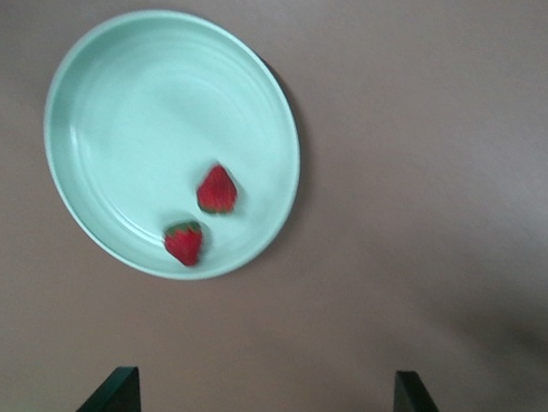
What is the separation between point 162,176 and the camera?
1.183 ft

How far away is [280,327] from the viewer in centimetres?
38.2

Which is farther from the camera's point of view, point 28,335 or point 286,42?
point 28,335

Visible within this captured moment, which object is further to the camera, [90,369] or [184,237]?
[90,369]

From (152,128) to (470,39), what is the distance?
0.800 ft

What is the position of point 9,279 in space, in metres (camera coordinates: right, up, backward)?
(-0.254, -0.071, -0.421)

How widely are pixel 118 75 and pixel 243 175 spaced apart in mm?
122

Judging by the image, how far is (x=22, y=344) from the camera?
441 mm

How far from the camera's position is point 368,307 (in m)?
0.361

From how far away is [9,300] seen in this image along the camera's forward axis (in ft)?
1.405

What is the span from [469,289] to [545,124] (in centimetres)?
13.7

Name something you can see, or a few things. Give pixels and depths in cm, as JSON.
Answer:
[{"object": "plate", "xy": [123, 104], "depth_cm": 35.0}]

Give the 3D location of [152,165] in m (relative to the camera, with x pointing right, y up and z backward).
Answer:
(-0.099, 0.032, -0.360)

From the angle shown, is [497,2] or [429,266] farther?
[429,266]

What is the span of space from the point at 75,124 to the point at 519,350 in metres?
0.409

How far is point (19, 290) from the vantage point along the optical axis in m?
0.423

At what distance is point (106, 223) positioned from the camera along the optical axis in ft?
1.212

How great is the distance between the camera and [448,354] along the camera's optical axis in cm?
36.0
